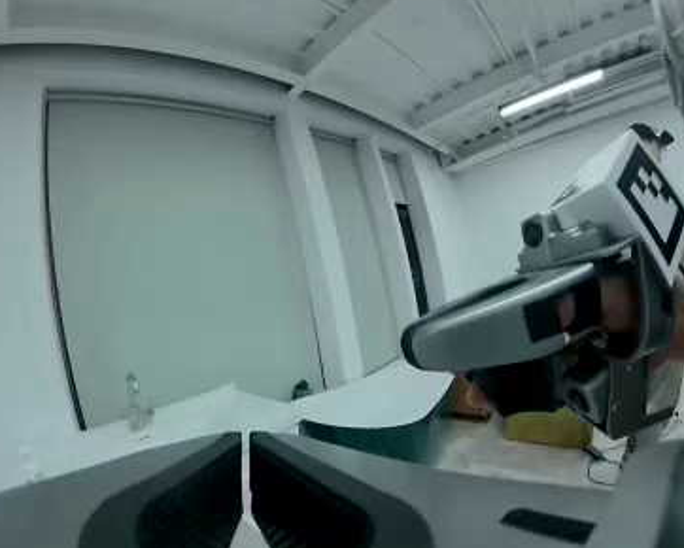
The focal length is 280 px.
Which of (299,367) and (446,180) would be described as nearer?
(299,367)

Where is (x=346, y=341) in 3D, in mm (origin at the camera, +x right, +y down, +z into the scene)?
(44, 468, 2014)

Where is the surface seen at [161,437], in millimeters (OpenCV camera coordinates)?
(-682, 664, 868)

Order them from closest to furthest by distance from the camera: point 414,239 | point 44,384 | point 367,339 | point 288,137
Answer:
point 44,384
point 288,137
point 367,339
point 414,239

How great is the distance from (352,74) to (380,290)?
194.0cm

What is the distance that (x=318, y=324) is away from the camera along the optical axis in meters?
2.04

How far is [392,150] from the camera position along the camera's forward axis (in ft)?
11.49

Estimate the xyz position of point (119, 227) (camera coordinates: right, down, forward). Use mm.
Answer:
(-1083, -263, 1134)

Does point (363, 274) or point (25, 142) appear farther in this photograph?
point (363, 274)

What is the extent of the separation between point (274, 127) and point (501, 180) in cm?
373.1

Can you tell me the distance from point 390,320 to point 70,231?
8.471ft

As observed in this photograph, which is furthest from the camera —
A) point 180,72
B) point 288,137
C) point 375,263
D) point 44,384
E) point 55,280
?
point 375,263

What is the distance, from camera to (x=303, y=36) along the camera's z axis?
69.39 inches

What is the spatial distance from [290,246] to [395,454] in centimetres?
144.2

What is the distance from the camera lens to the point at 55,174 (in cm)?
91.0

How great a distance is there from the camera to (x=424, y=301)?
11.336ft

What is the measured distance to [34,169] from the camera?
74.5 cm

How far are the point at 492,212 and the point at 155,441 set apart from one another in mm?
4998

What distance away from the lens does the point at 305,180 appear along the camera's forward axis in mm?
2043

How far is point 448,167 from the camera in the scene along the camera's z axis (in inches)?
173.42

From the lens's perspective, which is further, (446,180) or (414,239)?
(446,180)

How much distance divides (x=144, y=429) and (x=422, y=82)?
3589mm

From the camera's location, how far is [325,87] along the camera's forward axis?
2177mm
